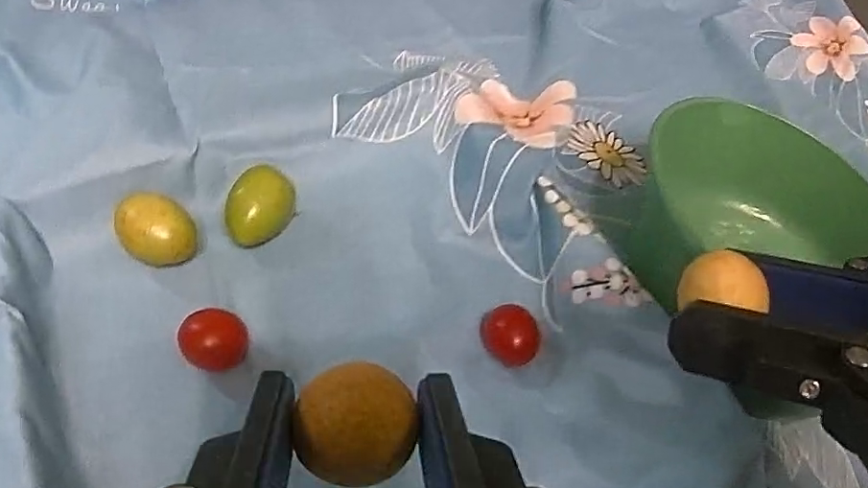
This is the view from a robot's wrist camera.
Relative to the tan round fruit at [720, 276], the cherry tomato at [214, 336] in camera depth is farther.
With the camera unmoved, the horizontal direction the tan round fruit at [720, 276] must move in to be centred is left.
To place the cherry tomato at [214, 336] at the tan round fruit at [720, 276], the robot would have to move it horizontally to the right in the image.
